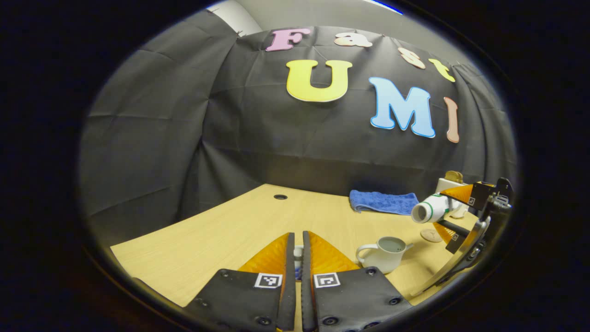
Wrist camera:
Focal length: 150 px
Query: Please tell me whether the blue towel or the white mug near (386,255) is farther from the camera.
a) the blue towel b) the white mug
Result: a
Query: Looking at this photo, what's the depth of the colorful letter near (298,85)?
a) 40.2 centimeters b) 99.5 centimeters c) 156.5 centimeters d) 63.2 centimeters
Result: d
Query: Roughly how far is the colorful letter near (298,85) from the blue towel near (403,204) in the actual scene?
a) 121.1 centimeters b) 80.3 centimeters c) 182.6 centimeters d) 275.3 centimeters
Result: b
